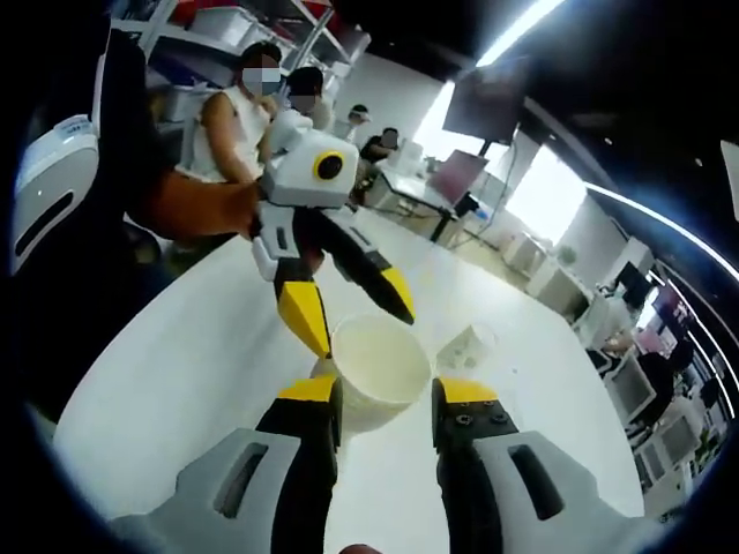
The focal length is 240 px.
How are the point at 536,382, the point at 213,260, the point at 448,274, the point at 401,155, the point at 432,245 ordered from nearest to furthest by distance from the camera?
the point at 213,260
the point at 536,382
the point at 448,274
the point at 432,245
the point at 401,155

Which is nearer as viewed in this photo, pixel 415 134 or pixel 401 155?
pixel 401 155

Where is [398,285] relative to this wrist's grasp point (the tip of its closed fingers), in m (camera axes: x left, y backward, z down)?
(0.000, -0.057, -0.042)

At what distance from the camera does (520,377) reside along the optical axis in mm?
409

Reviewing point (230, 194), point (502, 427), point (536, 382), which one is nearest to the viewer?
point (502, 427)

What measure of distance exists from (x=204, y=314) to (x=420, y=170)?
2435 mm

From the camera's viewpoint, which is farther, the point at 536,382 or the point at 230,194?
the point at 536,382

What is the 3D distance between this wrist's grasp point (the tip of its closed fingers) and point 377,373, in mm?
28

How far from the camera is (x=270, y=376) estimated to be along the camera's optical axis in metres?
0.22

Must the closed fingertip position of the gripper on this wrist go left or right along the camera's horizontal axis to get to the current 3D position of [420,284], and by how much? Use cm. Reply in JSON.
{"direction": "right", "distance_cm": 7.0}

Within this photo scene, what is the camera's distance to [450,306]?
20.66 inches

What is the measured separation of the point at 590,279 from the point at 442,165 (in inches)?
258.46

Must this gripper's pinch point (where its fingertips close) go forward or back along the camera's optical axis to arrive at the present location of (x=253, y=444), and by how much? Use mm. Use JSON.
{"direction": "back", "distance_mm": 79}

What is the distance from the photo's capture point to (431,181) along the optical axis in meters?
1.12

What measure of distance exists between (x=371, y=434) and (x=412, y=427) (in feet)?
0.18

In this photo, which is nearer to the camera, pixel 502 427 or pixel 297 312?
pixel 502 427

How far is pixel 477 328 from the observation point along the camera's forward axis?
1.080ft

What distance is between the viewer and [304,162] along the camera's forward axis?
0.17 m

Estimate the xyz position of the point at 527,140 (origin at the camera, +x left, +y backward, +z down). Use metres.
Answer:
(-2.968, -3.953, -2.654)

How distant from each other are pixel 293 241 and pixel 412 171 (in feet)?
7.84

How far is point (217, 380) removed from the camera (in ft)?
0.60

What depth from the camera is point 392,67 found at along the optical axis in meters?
3.66

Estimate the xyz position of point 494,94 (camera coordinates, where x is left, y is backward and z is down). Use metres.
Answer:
(-0.402, -0.658, -0.633)

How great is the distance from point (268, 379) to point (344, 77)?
3851mm

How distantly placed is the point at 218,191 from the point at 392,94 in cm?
496.5

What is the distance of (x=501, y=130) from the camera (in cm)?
64.0

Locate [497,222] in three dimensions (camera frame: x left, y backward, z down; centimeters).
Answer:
(-242.3, -481.7, -98.0)
